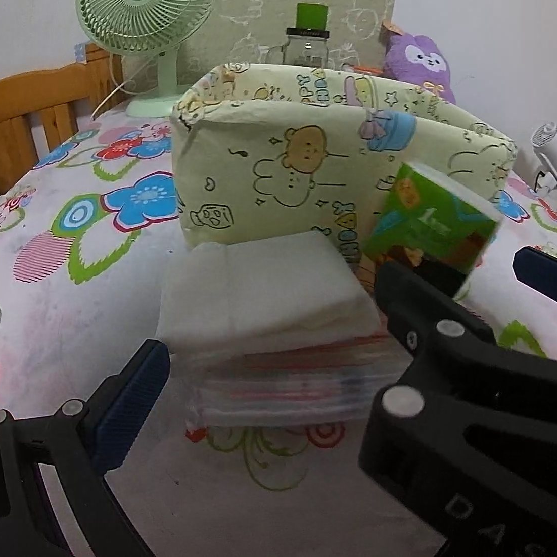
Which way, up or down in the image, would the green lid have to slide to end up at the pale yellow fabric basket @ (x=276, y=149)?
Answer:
down
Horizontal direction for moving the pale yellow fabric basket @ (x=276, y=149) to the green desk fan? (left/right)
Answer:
left
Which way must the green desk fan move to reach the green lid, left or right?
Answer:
right
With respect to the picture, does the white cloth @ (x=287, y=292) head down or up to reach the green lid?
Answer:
up
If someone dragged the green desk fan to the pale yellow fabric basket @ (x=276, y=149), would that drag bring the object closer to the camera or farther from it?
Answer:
closer
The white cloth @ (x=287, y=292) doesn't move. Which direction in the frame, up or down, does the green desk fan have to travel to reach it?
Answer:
down
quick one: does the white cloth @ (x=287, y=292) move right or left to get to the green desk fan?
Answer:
left
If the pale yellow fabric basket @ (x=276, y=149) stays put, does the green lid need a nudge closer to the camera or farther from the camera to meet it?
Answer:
closer
